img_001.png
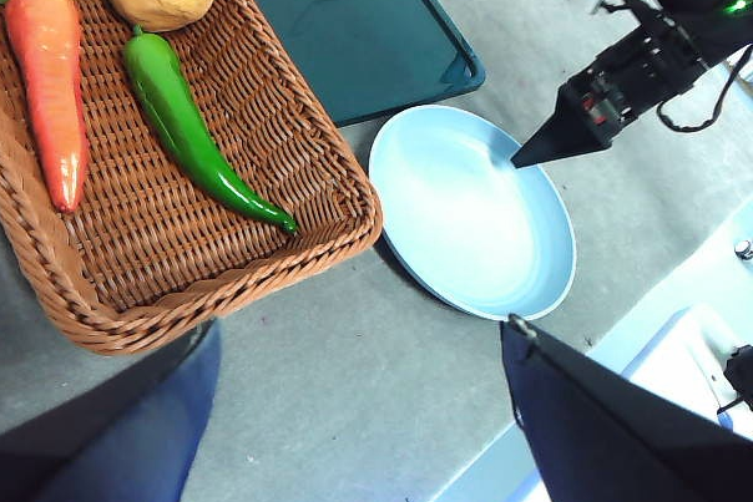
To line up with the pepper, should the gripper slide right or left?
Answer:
left
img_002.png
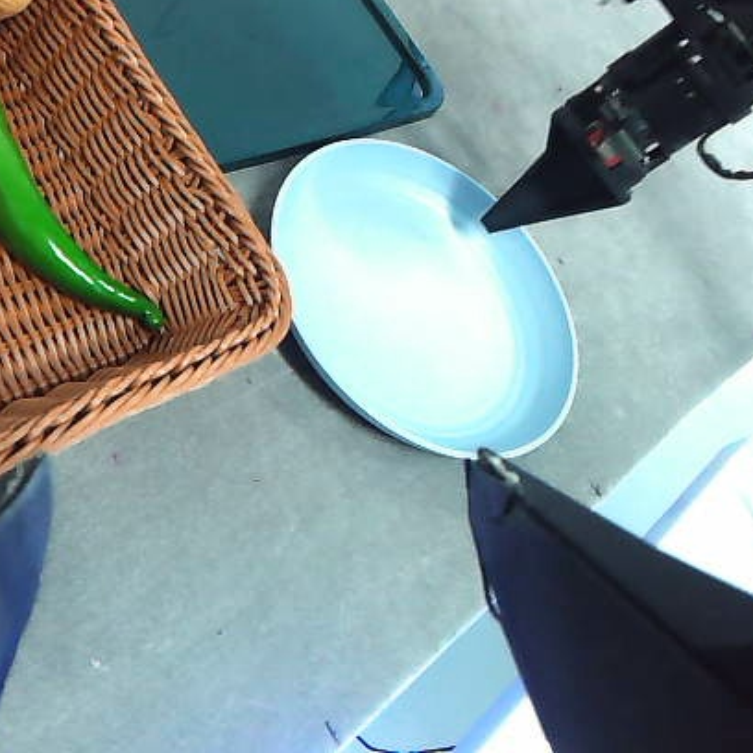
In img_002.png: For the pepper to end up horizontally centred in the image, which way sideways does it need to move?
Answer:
right
